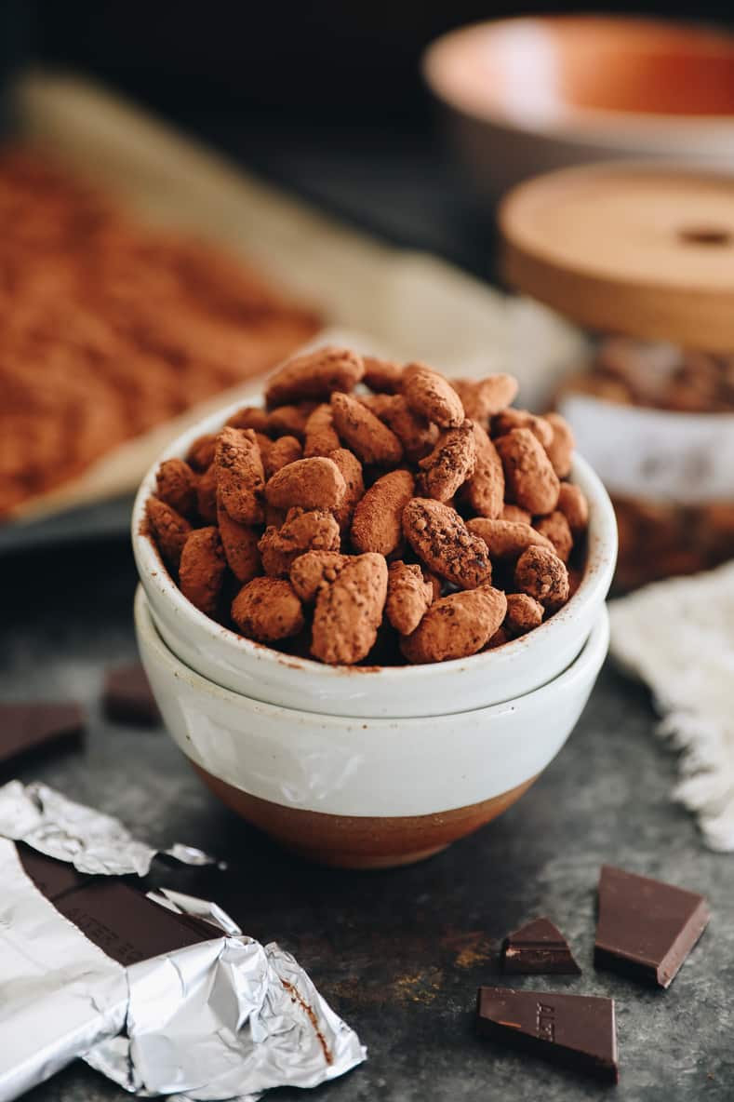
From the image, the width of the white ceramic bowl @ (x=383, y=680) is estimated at 10.0cm.
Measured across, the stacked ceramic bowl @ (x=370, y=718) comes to 11.5cm.
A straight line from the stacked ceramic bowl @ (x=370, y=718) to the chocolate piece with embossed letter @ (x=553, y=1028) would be 8.7cm long.
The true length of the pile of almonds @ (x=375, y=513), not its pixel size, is 10.8cm.
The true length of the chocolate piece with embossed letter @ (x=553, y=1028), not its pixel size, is 3.5cm.
